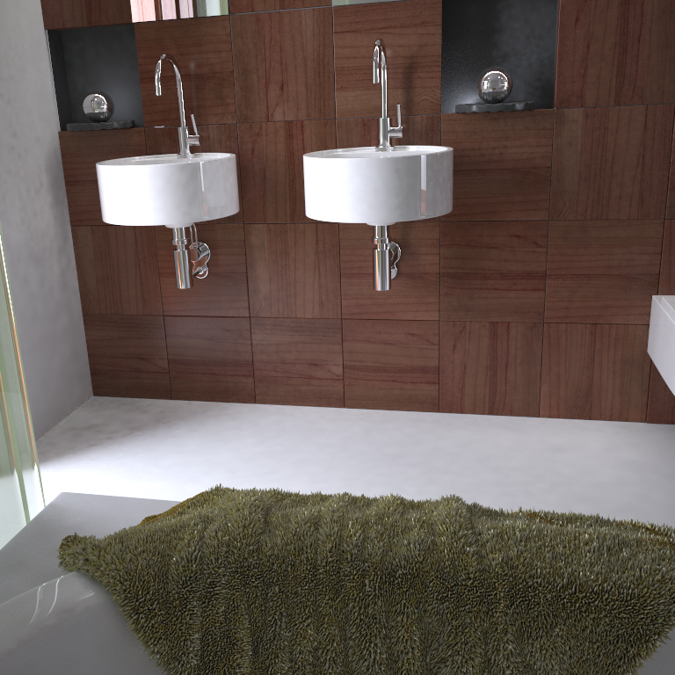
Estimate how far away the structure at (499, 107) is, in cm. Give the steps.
Edges: (455, 108), (534, 106)
Actual size ≈ 23.1 cm
Size in the image = sqrt((534 - 455)^2 + (108 - 106)^2) = 79 px
Focal length ≈ 780 px
Depth = focal length * actual size / size in the image = 780 * 23.1 / 79 = 228.1 cm
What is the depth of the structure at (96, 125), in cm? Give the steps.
Edges: (66, 127), (135, 124)
Actual size ≈ 22.6 cm
Size in the image = sqrt((135 - 66)^2 + (127 - 124)^2) = 69 px
Depth = focal length * actual size / size in the image = 780 * 22.6 / 69 = 255.5 cm
